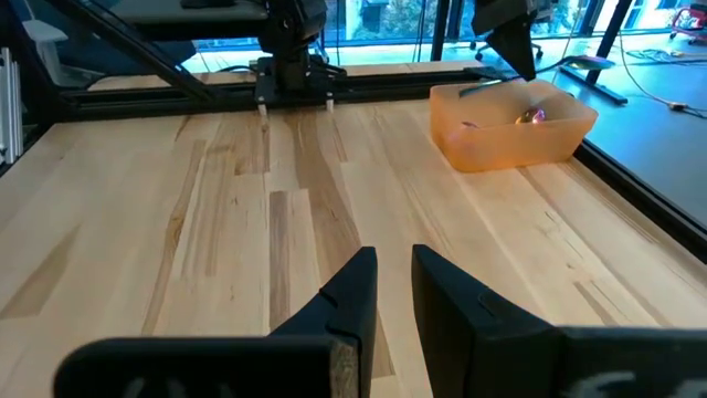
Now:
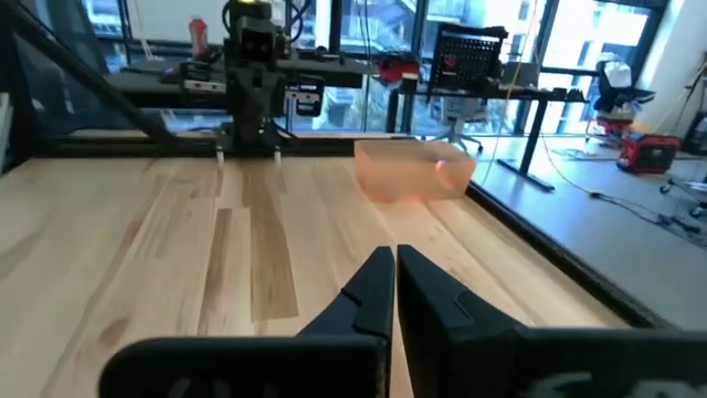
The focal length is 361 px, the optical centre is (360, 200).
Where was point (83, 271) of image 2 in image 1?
[124, 299]
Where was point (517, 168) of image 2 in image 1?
[583, 77]
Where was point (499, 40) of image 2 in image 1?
out of view
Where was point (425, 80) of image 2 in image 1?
out of view
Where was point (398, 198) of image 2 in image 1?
[489, 166]
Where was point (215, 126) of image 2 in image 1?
[251, 63]
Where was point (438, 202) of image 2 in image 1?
[537, 169]
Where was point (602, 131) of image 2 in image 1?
[694, 23]
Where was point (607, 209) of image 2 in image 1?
[693, 125]
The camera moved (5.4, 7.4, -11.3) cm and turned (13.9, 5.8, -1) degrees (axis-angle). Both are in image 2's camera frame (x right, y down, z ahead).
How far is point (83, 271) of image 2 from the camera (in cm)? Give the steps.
Same point in image 1: (124, 299)
Lens distortion: small
Corrected for the turn = (124, 299) rotated by (-13.9, -5.8, 1) degrees = (34, 410)
Parallax in y = 410 − 271 = 139 px
Pixels from centre = 410 − 200 = 210 px
Depth = (focal length × move down − pixels from centre × move ahead) / parallax = (361 × 7.4 − 210 × (-11.3)) / 139 = (2671.4 − (-2373)) / 139 = 5044.4 / 139 = 36.3 cm
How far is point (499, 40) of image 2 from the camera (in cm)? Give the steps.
Same point in image 1: out of view, so can't triangulate
Estimated depth ≈ 232.5 cm
